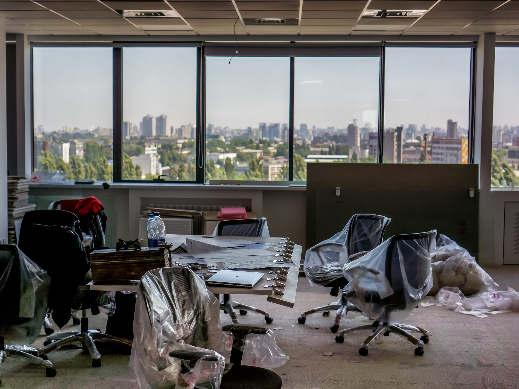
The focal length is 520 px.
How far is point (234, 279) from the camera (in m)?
3.018
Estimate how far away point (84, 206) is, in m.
4.457
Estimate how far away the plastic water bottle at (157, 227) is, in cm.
377.0
